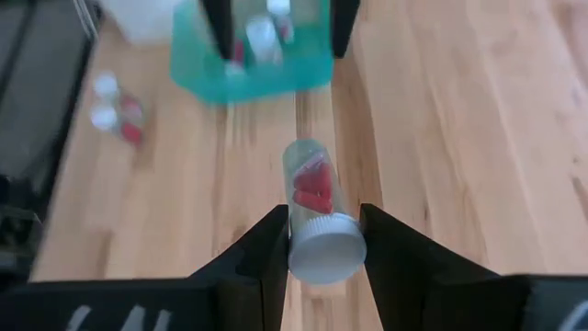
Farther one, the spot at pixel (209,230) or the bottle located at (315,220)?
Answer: The spot at pixel (209,230) is further away.
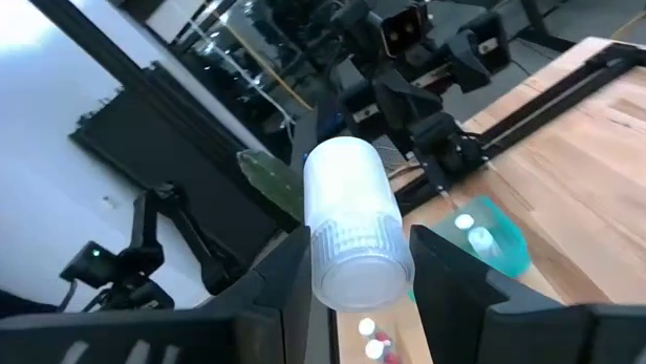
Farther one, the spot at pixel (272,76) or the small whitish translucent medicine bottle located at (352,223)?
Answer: The spot at pixel (272,76) is further away.
